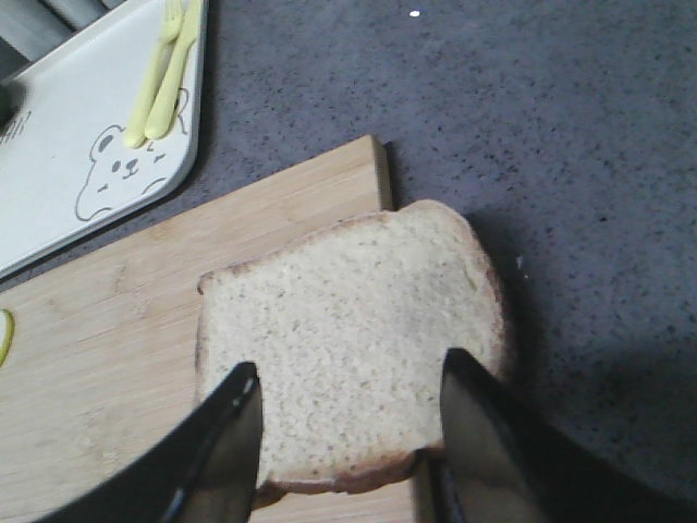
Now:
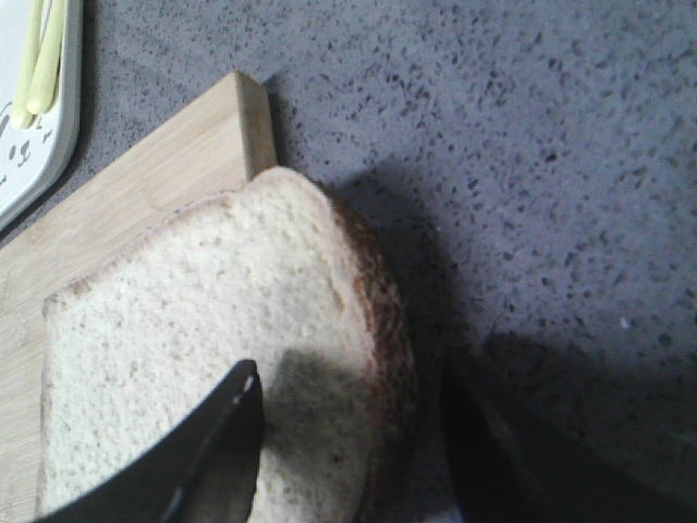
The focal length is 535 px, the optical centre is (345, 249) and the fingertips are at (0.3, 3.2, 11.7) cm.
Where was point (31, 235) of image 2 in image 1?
[153, 233]
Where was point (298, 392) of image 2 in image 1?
[442, 337]
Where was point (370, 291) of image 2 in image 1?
[497, 279]
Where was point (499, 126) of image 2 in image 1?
[568, 196]
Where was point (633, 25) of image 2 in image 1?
[659, 148]
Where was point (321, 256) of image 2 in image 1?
[460, 256]
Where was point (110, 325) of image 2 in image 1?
[272, 295]
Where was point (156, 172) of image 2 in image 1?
[294, 196]
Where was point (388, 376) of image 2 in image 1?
[508, 330]
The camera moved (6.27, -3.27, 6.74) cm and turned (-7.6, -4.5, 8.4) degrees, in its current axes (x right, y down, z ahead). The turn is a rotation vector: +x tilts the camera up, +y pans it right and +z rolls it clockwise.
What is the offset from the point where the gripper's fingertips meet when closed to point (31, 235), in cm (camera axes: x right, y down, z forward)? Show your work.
Match in image 1: (153, 233)
Lens distortion: small
Without the rotation = (153, 233) rotated by (7.6, 4.5, -8.4) degrees = (192, 188)
Disparity in x = 192 - 31 = 161 px
Pixels from centre = 192 - 345 = -153 px
Depth = (focal length × move right - pixels from centre × move ahead) / disparity = (535 × 6.27 - (-153) × 6.74) / 161 = (3354.45 - (-1031.22)) / 161 = 4385.67 / 161 = 27.2 cm
Right of the camera ≈ -15.8 cm
Down from the camera ≈ -0.7 cm
Offset = (right, down, depth) - fingertips = (-15.8, -0.7, 27.2) - (0.3, 3.2, 11.7) = (-16.1, -3.9, 15.5) cm
Would closing now pinch that exact spot? no
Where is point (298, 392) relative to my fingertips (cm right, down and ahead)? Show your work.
Match in image 1: (442, 337)
Lens distortion: small
Without the rotation = (442, 337) rotated by (7.6, 4.5, -8.4) degrees = (491, 248)
Disparity in x = 491 - 298 = 193 px
Pixels from centre = 491 - 345 = 146 px
Depth = (focal length × move right - pixels from centre × move ahead) / disparity = (535 × 6.27 - 146 × 6.74) / 193 = (3354.45 - 984.04) / 193 = 2370.41 / 193 = 12.3 cm
Right of the camera = (x - centre x) × depth / focal length = (298 - 345) × 12.3 / 535 = -1.1 cm
Down from the camera = (y - centre y) × depth / focal length = (392 - 249) × 12.3 / 535 = 3.3 cm
Offset = (right, down, depth) - fingertips = (-1.1, 3.3, 12.3) - (0.3, 3.2, 11.7) = (-1.4, 0.1, 0.6) cm
Would closing now pinch that exact spot? maybe
